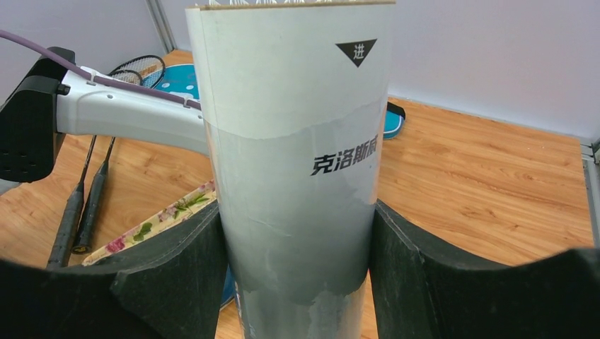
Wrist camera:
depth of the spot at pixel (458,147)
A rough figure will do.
24 inches

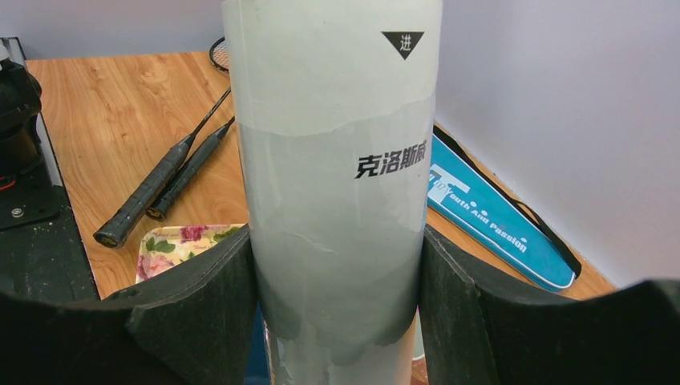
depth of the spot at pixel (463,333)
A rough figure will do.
3 inches

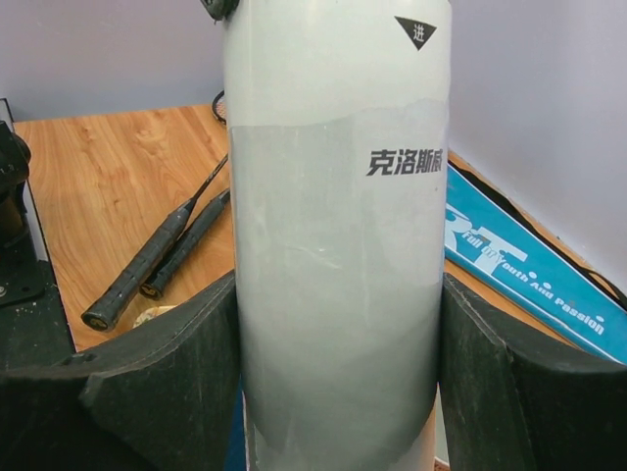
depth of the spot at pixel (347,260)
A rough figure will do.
4 inches

